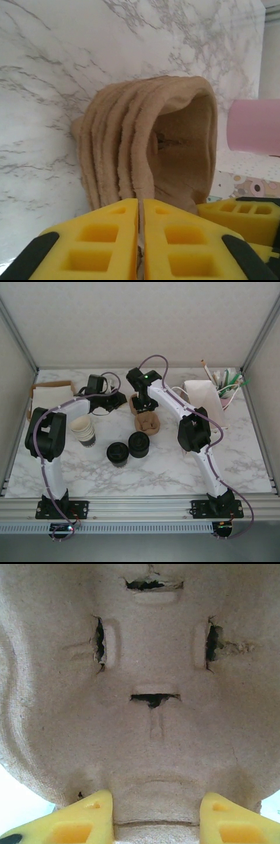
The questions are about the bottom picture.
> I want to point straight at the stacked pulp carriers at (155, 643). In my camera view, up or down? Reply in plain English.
In the camera picture, the jaws need to travel toward the stacked pulp carriers at (155, 643) by going up.
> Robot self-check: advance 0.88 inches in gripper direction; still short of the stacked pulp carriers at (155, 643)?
Yes.
